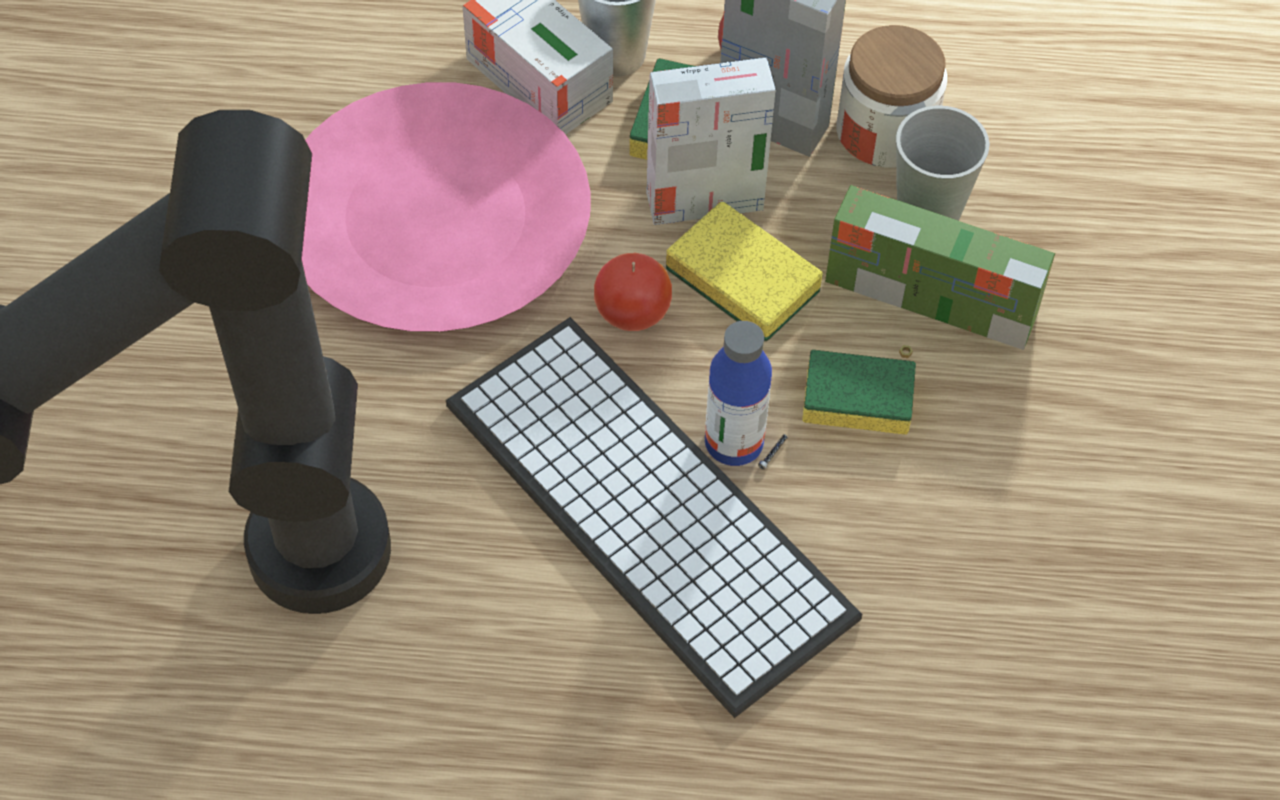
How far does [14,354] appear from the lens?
1.376m

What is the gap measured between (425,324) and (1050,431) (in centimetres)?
52.0

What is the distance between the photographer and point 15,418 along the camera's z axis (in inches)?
54.91

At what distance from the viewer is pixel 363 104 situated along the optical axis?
1950mm

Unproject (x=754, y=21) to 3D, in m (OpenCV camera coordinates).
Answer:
(0.096, -0.316, 1.844)

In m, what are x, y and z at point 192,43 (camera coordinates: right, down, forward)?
(-0.407, -0.324, 2.011)

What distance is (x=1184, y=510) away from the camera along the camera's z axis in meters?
1.762

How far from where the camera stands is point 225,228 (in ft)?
4.269

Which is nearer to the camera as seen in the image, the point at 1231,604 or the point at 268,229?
the point at 268,229

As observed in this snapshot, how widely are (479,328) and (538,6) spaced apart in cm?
30.6

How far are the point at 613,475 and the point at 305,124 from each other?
0.461 m

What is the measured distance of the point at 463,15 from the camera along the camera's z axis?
1.955 m

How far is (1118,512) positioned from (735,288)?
361 millimetres

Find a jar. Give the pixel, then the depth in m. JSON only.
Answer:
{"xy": [887, 89], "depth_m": 1.866}

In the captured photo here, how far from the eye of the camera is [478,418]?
5.850 ft

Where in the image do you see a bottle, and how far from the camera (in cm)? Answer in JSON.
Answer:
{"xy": [738, 396], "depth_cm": 169.1}

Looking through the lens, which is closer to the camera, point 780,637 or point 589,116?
point 780,637

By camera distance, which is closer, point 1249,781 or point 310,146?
point 1249,781

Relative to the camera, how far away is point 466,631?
5.564 ft
